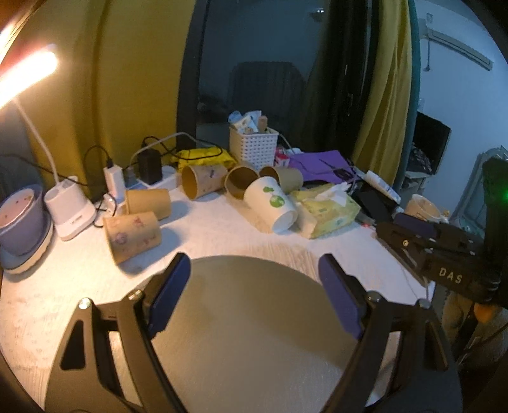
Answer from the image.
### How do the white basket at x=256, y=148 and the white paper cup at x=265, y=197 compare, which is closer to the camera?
white paper cup

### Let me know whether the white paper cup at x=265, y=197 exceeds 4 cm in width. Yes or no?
Yes

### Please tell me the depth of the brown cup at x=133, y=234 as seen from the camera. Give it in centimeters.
22.6

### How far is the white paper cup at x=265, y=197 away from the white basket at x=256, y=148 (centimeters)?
17.2

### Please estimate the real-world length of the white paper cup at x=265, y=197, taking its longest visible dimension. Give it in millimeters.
100

